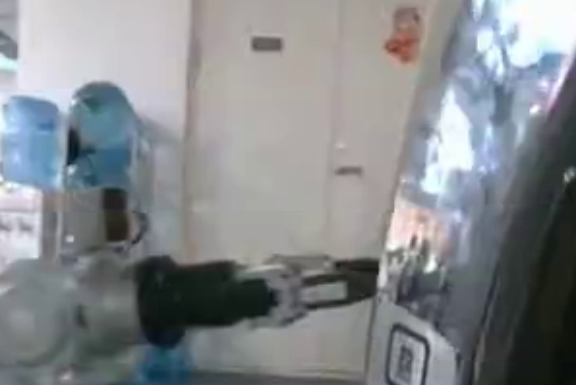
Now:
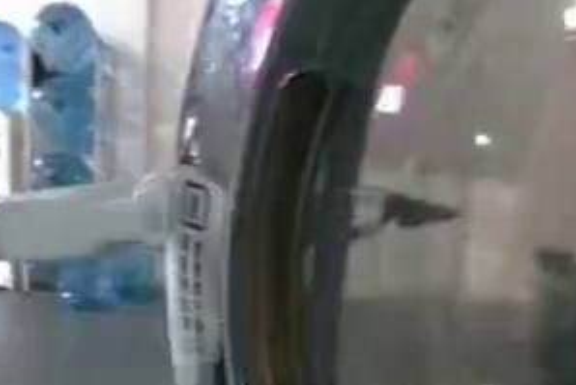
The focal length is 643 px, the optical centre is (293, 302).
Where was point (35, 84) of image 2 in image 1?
[70, 160]
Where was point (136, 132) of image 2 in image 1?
[172, 210]
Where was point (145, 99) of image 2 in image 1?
[182, 176]
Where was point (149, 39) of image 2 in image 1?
[188, 117]
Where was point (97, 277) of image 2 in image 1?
[126, 358]
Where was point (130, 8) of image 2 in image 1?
[170, 87]
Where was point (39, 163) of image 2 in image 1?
[71, 240]
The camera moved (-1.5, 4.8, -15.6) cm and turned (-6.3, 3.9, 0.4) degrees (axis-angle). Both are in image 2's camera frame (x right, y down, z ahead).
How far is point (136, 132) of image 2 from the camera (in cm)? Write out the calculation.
Match in image 1: (172, 210)
Lens distortion: small
With the camera's turn undone = (172, 210) rotated by (6.3, -3.9, -0.4) degrees = (122, 135)
Shift in x = 122 - 136 = -14 px
Pixels from centre = 122 - 293 = -171 px
Depth = (focal length · move right - pixels from centre · move ahead) / shift = (643 · (-1.5) - (-171) · (-15.6)) / (-14) = (-964.5 - 2667.6) / (-14) = -3632.1 / (-14) = 259.4 cm
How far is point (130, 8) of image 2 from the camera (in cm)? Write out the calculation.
Match in image 1: (170, 87)
Lens distortion: small
With the camera's turn undone = (170, 87) rotated by (6.3, -3.9, -0.4) degrees = (115, 2)
Shift in x = 115 - 130 = -15 px
Pixels from centre = 115 - 293 = -178 px
Depth = (focal length · move right - pixels from centre · move ahead) / shift = (643 · (-1.5) - (-178) · (-15.6)) / (-15) = (-964.5 - 2776.8) / (-15) = -3741.3 / (-15) = 249.4 cm
